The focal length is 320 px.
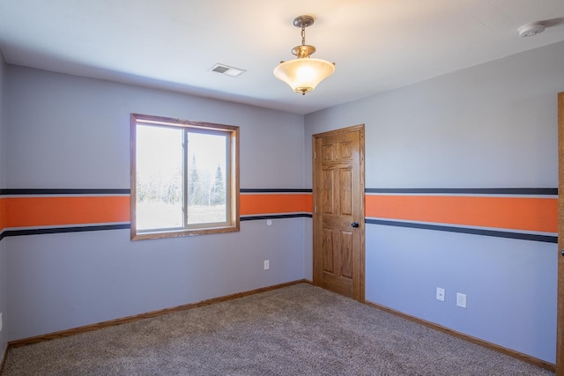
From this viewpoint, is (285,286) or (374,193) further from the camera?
(285,286)

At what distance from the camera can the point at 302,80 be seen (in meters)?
1.94

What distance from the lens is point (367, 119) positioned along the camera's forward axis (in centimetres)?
365

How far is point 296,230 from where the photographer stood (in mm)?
4445

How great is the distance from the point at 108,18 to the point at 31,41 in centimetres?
77

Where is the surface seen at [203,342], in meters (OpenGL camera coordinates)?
(-0.68, -1.34, -2.77)

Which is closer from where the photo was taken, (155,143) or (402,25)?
(402,25)

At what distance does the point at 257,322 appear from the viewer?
3.16 metres

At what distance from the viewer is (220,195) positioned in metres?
3.93

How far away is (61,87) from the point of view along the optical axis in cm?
287

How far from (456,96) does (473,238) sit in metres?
1.27

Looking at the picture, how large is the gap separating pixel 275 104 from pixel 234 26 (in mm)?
1916

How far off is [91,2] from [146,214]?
6.95 ft

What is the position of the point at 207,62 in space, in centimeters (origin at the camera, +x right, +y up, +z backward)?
(-62, 105, -267)

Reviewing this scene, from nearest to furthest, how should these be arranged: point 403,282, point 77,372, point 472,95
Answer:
point 77,372 < point 472,95 < point 403,282

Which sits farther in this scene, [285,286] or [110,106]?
[285,286]

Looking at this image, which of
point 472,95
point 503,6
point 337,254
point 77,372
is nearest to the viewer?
point 503,6

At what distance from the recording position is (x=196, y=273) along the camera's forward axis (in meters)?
3.58

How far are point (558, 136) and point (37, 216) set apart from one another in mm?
4134

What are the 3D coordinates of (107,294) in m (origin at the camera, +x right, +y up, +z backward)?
(-1.67, -1.02, -3.05)

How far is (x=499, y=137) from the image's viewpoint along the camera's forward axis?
261 cm

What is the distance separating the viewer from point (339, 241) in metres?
4.01

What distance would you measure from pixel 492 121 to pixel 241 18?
2.17 meters
